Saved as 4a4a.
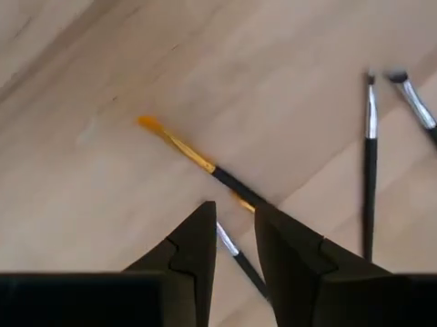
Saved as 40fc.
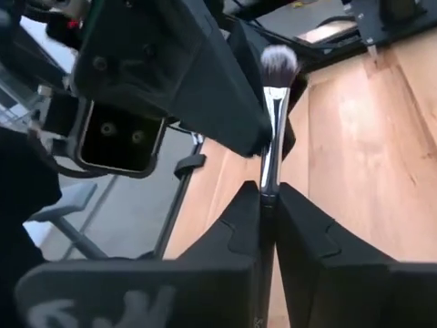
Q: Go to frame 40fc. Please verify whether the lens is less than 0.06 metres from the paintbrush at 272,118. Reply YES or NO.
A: NO
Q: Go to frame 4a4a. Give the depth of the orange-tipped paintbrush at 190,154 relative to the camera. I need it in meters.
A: 0.147
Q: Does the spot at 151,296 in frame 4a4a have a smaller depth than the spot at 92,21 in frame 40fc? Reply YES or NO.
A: YES
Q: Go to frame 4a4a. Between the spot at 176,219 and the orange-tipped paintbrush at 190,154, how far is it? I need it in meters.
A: 0.039
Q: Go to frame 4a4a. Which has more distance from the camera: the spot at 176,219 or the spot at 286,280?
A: spot at 176,219
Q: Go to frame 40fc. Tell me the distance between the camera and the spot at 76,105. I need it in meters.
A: 0.160
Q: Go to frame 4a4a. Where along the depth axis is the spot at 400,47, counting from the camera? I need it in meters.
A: 0.165
